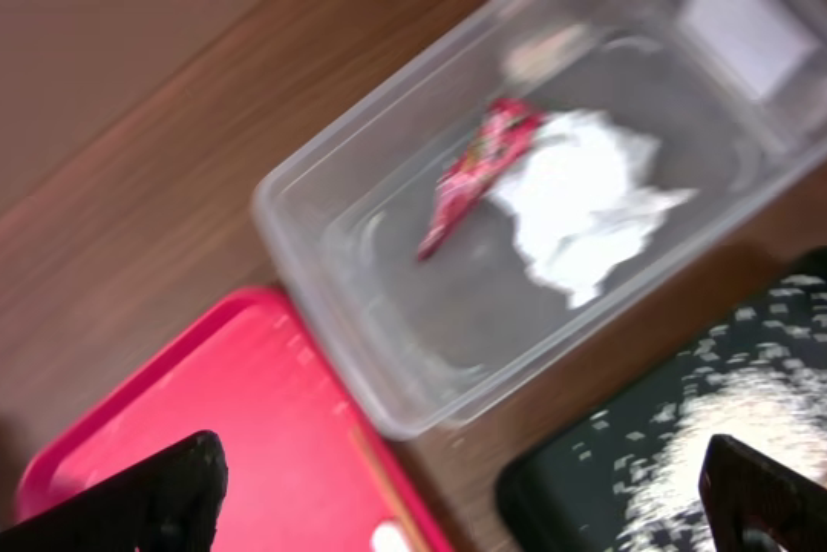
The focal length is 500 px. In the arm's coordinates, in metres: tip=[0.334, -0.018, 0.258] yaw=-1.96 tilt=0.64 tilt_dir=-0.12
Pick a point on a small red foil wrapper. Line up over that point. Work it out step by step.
Small red foil wrapper: at (509, 124)
Where the gripper would land: (536, 393)
Offset right in the picture ~ -0.013 m
Offset up in the picture ~ 0.186 m
Picture right, in the arm's axes = (cos(yaw), sin(yaw)) = (cos(-1.96), sin(-1.96)) = (-0.379, -0.925)
Picture up, in the arm's axes = (-sin(yaw), cos(yaw)) = (0.925, -0.379)
Move = offset right * picture right + offset up * picture up = -0.013 * (-0.379, -0.925) + 0.186 * (0.925, -0.379) = (0.177, -0.058) m
Goal = tip + move = (0.334, -0.018) + (0.177, -0.058) = (0.511, -0.076) m
Distance to move = sqrt(0.177**2 + (-0.058)**2) = 0.186 m
Lined up before moving (within 0.02 m)? 0.186 >= 0.02, so no
